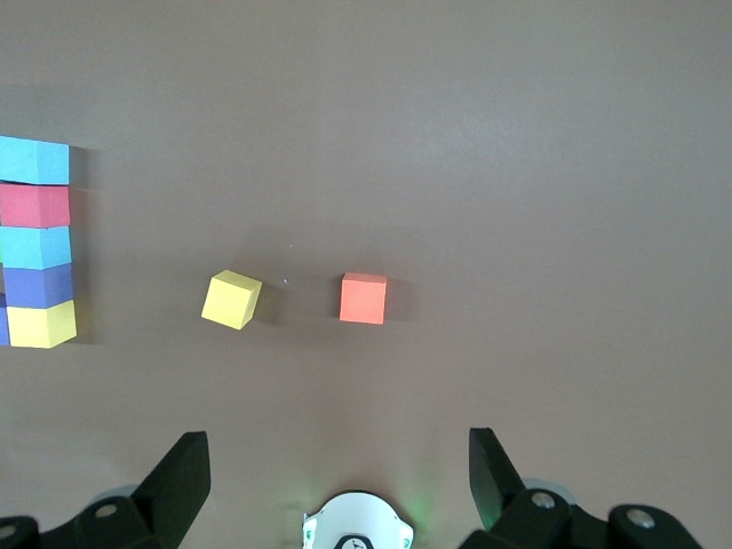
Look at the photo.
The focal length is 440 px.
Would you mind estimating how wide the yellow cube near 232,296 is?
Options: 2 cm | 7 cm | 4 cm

7 cm

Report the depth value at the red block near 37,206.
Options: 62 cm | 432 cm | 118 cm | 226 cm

62 cm

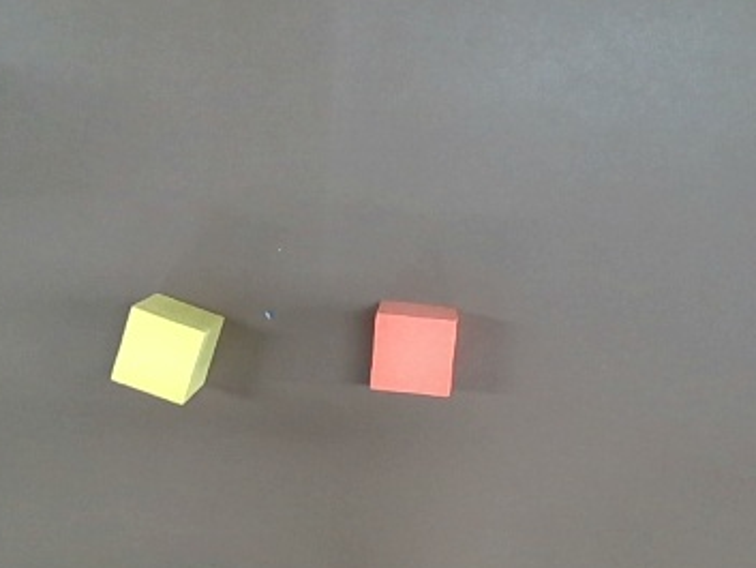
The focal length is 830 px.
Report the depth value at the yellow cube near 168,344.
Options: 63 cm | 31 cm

63 cm

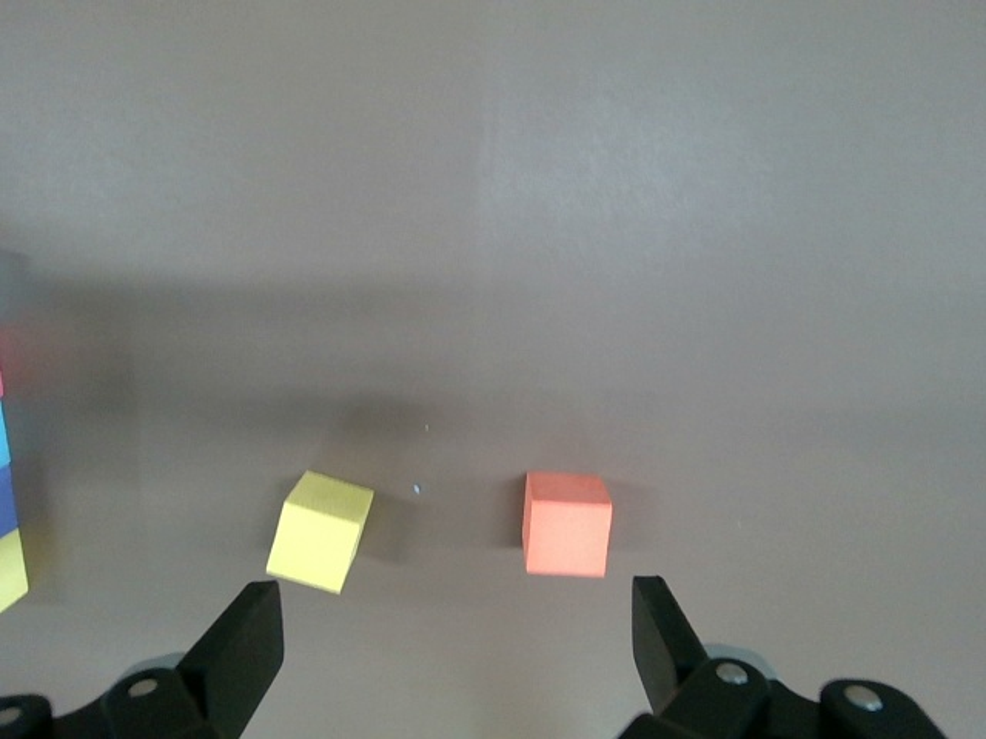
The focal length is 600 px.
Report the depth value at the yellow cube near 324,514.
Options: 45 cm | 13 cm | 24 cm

45 cm

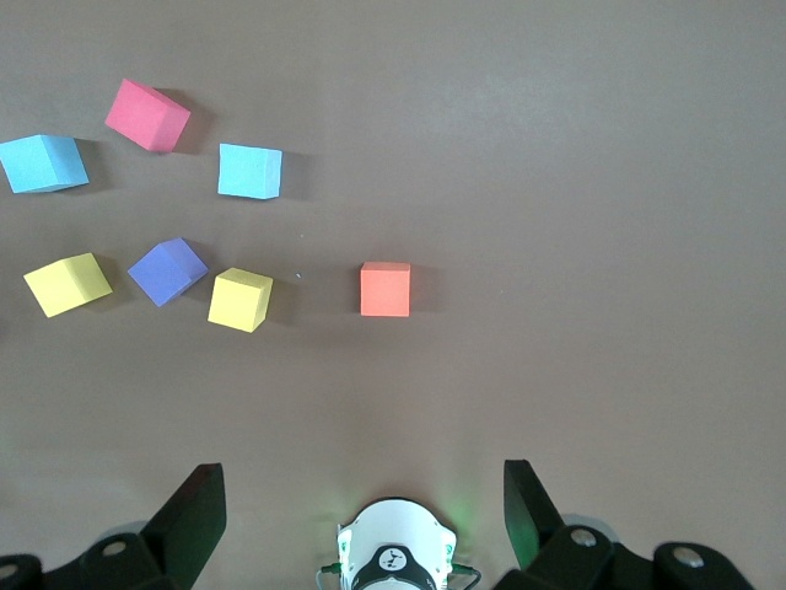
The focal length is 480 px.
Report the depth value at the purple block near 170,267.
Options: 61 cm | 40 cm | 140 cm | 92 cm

61 cm

